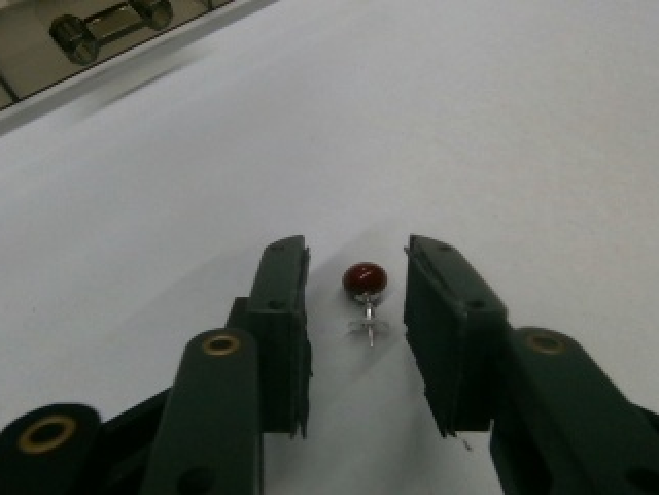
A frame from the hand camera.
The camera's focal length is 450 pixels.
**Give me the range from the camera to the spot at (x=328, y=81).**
153 mm

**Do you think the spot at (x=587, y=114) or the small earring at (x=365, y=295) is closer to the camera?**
The small earring at (x=365, y=295)

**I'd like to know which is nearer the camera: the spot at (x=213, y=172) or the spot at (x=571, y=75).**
The spot at (x=213, y=172)

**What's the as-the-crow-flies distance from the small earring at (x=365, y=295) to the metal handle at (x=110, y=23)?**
109 mm

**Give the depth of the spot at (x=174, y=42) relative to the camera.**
155 mm

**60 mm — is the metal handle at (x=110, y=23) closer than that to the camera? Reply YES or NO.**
NO

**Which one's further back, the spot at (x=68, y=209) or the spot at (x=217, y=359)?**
The spot at (x=68, y=209)

